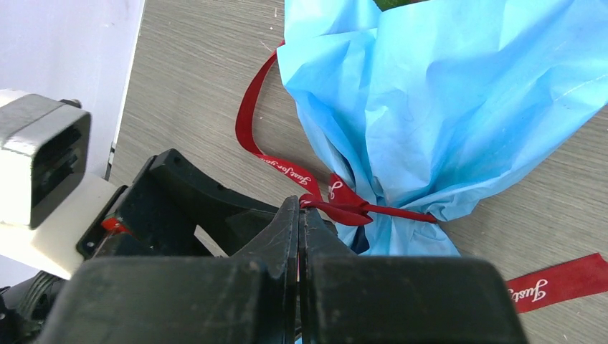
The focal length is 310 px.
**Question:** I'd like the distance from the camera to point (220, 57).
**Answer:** 39.1 cm

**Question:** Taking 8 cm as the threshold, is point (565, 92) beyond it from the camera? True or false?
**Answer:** true

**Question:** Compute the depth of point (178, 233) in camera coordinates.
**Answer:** 18.2 cm

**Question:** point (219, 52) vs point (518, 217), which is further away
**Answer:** point (219, 52)

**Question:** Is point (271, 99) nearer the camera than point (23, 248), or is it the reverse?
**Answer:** point (23, 248)

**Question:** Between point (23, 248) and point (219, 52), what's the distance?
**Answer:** 32.2 cm

